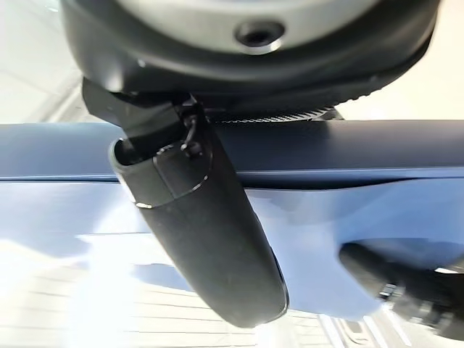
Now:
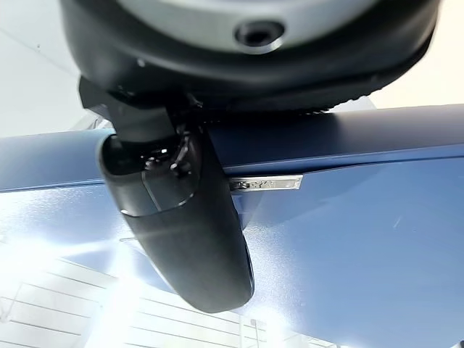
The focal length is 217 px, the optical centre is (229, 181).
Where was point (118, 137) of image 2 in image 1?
on the gripper
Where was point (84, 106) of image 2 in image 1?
on the gripper
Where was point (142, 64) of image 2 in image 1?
on the gripper
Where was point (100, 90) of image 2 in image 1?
on the gripper
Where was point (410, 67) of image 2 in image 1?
on the gripper
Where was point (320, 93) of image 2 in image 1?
on the gripper
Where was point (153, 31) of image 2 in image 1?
on the gripper
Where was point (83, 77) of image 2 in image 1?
on the gripper
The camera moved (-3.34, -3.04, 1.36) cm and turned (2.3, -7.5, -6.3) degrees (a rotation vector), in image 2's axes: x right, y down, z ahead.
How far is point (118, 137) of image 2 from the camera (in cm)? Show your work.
Match in image 1: it moves with the camera, so can't triangulate
Depth by eye ≈ 6.8 cm
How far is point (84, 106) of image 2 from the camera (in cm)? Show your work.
Match in image 1: it moves with the camera, so can't triangulate
Depth by eye ≈ 6.4 cm
